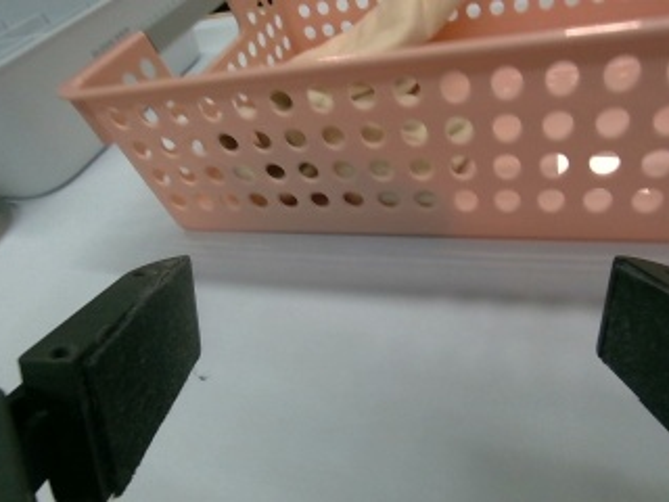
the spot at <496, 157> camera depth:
15.0 cm.
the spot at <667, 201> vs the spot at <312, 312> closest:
The spot at <667, 201>.
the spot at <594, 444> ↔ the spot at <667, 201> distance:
8.3 cm.
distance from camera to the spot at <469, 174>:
16.1 cm.
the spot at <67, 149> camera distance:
30.9 cm.
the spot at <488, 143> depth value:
14.7 cm.
